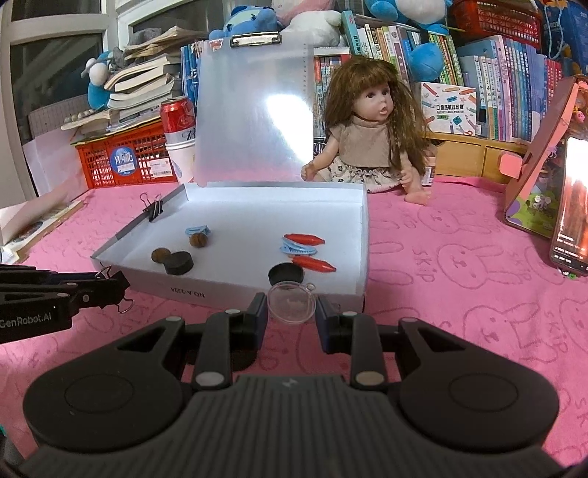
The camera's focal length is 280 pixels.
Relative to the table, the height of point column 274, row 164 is 3.8 centimeters.
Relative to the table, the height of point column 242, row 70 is 21.7 centimeters.
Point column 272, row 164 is 3.8 centimeters above the table.
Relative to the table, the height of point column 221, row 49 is 26.9 centimeters.
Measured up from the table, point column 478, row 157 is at 5.6 centimeters.
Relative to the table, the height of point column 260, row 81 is 18.8 centimeters.
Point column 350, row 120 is 11.3 centimeters above the table.
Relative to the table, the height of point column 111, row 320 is 0.0 centimeters.
